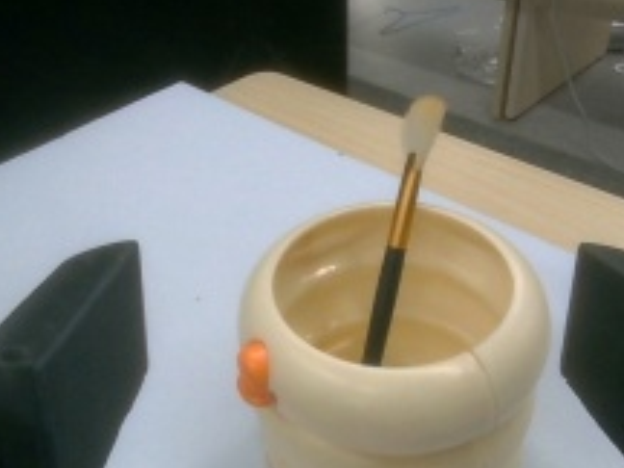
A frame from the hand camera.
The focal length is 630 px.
<question>What's nearer the camera in this picture, the spot at pixel <521, 388> or the spot at pixel <582, 351>?</question>
<answer>The spot at pixel <582, 351>.</answer>
<question>What is the distance between the camera and the spot at pixel <585, 319>, in inches?</question>
<answer>Approx. 4 inches.</answer>
<question>Distance of the spot at pixel <183, 275> from the lens, in inches?</question>
<answer>Approx. 15 inches.</answer>
<question>Compare the depth of the spot at pixel <602, 180> and the spot at pixel <206, 420>. Which is farther?</question>
<answer>The spot at pixel <602, 180>.</answer>
<question>Please verify whether the lens is less than 10 inches from the spot at pixel <79, 24>. True or false?</question>
<answer>False.</answer>
<question>What's the spatial distance between the spot at pixel <585, 319> and the spot at pixel <521, 388>, in inches?</question>
<answer>Approx. 4 inches.</answer>
